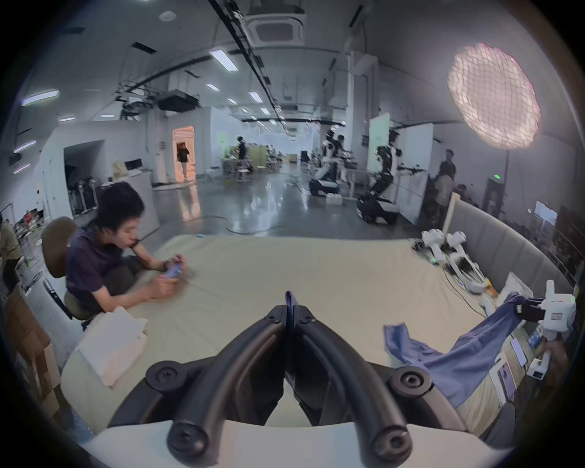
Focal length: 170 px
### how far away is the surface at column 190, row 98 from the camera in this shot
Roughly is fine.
14 feet

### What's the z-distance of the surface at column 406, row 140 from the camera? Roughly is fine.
8 feet

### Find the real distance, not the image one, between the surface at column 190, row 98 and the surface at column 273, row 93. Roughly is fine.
11 feet

